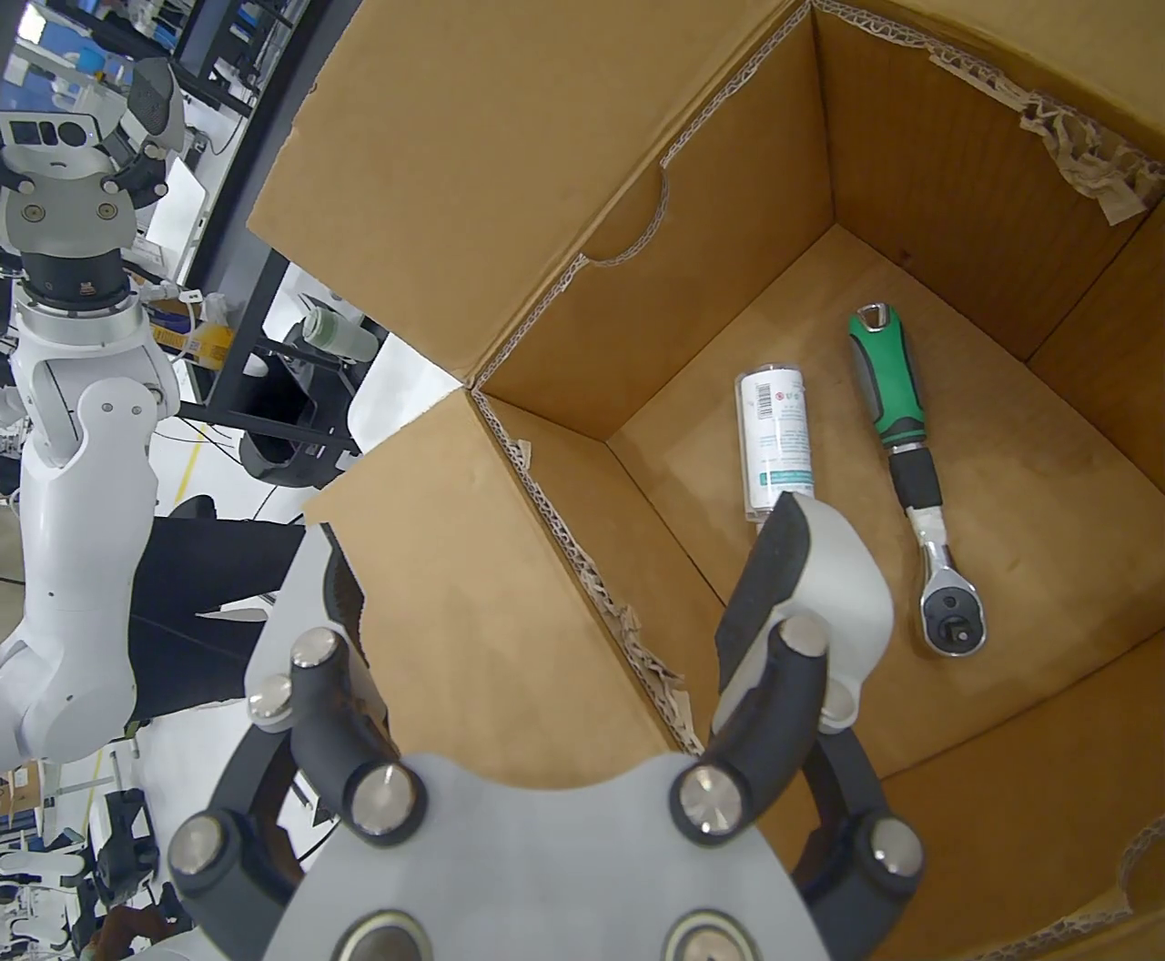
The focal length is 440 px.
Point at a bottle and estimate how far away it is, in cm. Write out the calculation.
Pixel: (772, 435)
Edge pixels: (740, 447), (809, 442)
Size in pixels = √((809 - 740)² + (447 - 442)²) = 69 px
Actual size ≈ 4.1 cm
Depth = focal length × actual size / size in pixels = 440 × 4.1 / 69 = 26.1 cm
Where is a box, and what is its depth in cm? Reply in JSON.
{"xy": [908, 181], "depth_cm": 20.5}
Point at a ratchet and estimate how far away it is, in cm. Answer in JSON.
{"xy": [908, 472], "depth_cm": 24.5}
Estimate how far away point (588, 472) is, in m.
0.297
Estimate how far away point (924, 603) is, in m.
0.232
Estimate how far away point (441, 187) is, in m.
0.197
